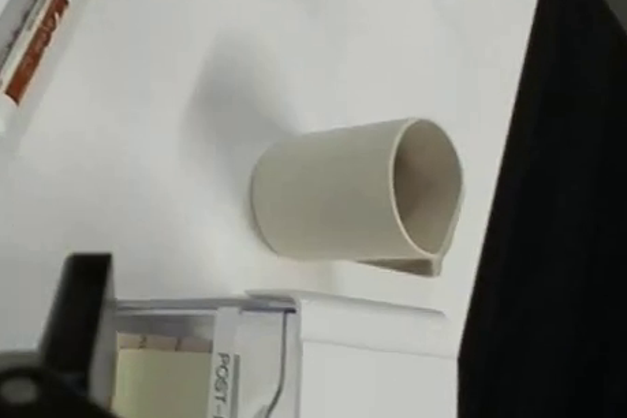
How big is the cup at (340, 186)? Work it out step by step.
True span ≈ 12.0 cm
Edge pixels: (253, 175), (459, 202)
Apparent span = √((459 - 253)² + (202 - 175)²) = 208 px
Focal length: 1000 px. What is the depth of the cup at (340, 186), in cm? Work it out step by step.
Distance = focal length × true span / apparent span = 1000 × 12.0 / 208 = 57.7 cm
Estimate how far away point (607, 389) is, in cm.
257.1
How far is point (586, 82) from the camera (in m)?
2.680
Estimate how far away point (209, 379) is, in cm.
46.8
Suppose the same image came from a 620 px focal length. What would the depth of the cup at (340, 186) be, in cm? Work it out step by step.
Distance = focal length × true span / apparent span = 620 × 12.0 / 208 = 35.8 cm
